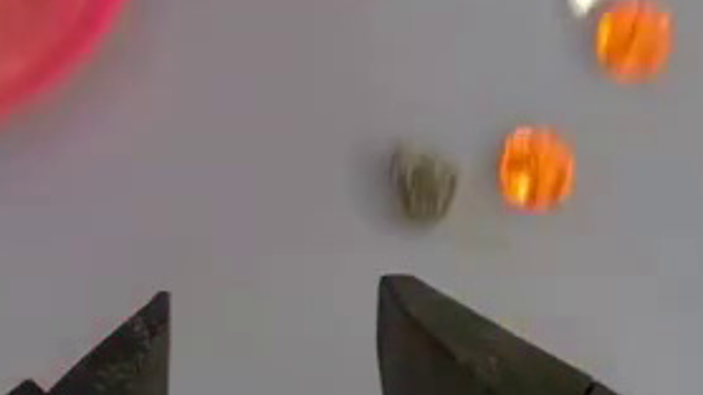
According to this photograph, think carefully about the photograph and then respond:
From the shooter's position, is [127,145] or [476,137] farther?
[476,137]

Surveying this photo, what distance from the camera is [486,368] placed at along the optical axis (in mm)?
83

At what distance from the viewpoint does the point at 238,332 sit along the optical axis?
0.247m

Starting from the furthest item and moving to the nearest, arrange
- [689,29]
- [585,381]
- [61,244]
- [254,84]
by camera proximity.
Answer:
1. [689,29]
2. [254,84]
3. [61,244]
4. [585,381]

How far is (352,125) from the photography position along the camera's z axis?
265mm

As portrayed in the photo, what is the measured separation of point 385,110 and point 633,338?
11.2cm

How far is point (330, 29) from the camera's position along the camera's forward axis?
265 mm

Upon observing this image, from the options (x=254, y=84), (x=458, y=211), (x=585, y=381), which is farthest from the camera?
(x=458, y=211)

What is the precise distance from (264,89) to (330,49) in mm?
26

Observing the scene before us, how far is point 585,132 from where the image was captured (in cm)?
29.4

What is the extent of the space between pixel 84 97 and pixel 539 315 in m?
0.161

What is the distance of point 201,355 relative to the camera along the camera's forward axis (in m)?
0.243

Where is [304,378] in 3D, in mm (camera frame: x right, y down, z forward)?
(-15, 55, 253)

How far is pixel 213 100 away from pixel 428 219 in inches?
3.05

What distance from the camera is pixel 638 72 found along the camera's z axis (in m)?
0.300

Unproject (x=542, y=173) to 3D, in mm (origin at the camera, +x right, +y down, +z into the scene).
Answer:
(60, -8, 284)

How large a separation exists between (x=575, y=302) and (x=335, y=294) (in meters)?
0.082

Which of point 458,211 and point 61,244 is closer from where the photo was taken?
point 61,244

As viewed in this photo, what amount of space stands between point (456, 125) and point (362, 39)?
4.1cm

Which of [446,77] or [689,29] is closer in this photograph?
[446,77]

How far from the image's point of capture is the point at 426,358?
3.59 inches

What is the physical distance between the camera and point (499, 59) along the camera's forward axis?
0.935ft

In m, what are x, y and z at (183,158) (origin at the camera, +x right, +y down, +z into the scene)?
(-0.051, -0.012, 0.245)
